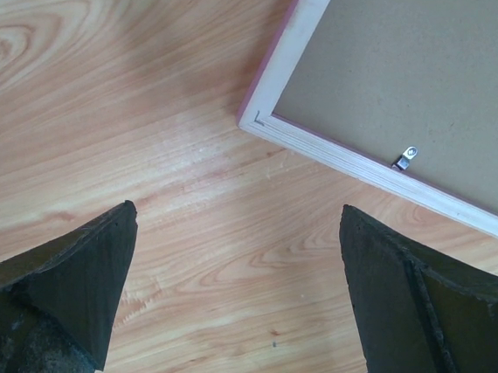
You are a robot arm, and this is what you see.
1. Would you say the small metal clip at pixel 401,162 is less than 9cm from the gripper's fingertips?
no
